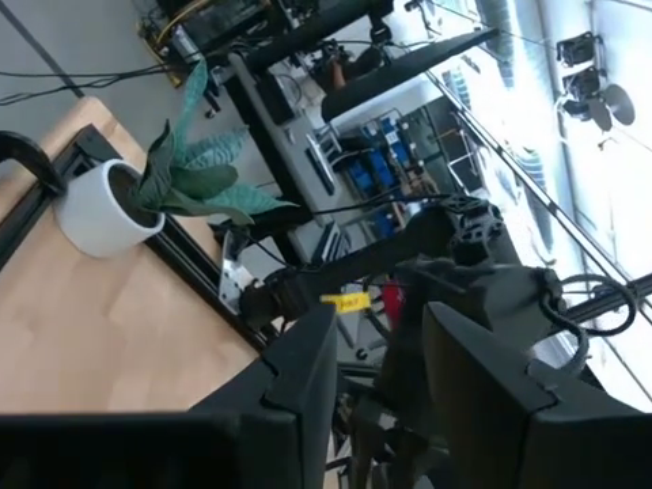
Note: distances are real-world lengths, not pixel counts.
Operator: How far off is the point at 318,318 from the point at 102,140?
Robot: Roughly 60.9cm
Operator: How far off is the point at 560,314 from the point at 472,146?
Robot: Roughly 495.7cm
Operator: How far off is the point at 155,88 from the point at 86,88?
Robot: Roughly 77.2cm
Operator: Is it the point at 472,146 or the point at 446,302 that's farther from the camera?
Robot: The point at 472,146
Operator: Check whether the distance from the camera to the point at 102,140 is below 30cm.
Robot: Nope
